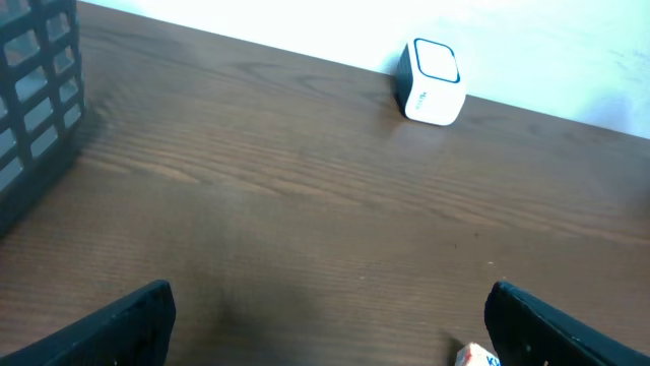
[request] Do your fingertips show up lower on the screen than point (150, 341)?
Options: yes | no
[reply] no
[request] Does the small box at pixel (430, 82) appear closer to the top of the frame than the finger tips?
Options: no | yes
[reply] yes
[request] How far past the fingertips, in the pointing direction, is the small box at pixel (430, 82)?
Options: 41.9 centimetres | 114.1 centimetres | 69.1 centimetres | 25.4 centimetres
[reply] 41.9 centimetres
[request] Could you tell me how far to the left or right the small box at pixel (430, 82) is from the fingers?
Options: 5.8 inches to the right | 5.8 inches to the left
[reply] 5.8 inches to the right
